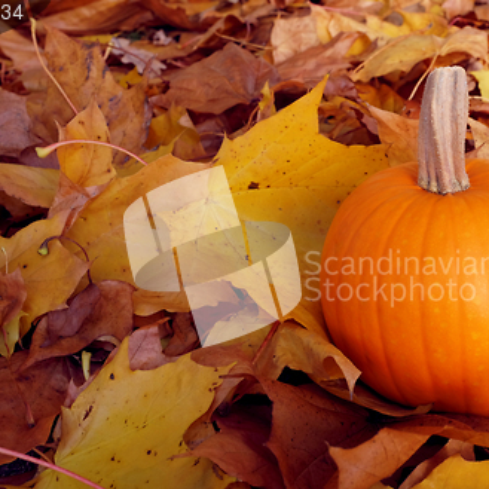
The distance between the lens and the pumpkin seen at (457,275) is 41.9 cm.
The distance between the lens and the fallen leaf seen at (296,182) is 51.4 cm.
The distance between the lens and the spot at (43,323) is 47.8 cm.
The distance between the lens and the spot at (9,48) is 73.2 cm.
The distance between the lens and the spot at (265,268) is 48.4 cm.
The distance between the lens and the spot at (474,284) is 41.9 cm.
